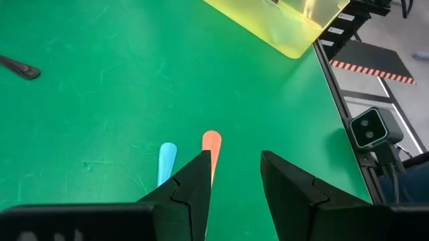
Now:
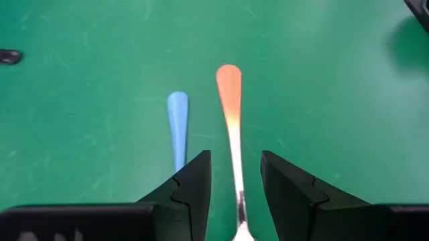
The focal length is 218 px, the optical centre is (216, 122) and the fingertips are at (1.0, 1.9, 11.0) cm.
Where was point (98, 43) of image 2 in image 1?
[111, 83]
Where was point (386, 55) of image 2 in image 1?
[322, 152]
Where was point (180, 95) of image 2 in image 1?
[172, 146]
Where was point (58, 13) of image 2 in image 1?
[82, 46]
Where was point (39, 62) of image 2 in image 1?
[54, 84]
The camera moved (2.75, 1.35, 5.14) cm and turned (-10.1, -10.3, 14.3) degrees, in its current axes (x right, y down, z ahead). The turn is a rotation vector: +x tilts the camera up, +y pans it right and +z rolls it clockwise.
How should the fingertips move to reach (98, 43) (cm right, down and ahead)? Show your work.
Match in image 1: (111, 83)
Lens distortion: small
Corrected for the turn = (111, 83) rotated by (10.1, 10.3, -14.3) degrees = (142, 68)
Disparity in x = 142 - 98 = 44 px
Pixels from centre = 142 - 216 = -74 px
Depth = (focal length * move right - pixels from centre * move ahead) / disparity = (218 * 2.75 - (-74) * 5.14) / 44 = (599.5 - (-380.36)) / 44 = 979.86 / 44 = 22.3 cm
Right of the camera: about -12.3 cm
Down from the camera: about -8.2 cm
From the fingertips = (right, down, depth) - fingertips = (-12.3, -8.2, 22.3) - (1.0, 1.9, 11.0) = (-13.3, -10.1, 11.3) cm
Would closing now pinch that exact spot? no
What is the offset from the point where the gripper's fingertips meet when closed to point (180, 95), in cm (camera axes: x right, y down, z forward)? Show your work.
Match in image 1: (172, 146)
Lens distortion: small
Corrected for the turn = (172, 146) rotated by (10.1, 10.3, -14.3) degrees = (214, 113)
Disparity in x = 214 - 180 = 34 px
Pixels from centre = 214 - 216 = -2 px
Depth = (focal length * move right - pixels from centre * move ahead) / disparity = (218 * 2.75 - (-2) * 5.14) / 34 = (599.5 - (-10.28)) / 34 = 609.78 / 34 = 17.9 cm
Right of the camera = (x - centre x) * depth / focal length = (180 - 216) * 17.9 / 218 = -3.0 cm
Down from the camera = (y - centre y) * depth / focal length = (95 - 122) * 17.9 / 218 = -2.2 cm
From the fingertips = (right, down, depth) - fingertips = (-3.0, -2.2, 17.9) - (1.0, 1.9, 11.0) = (-4.0, -4.1, 6.9) cm
Would closing now pinch that exact spot? no
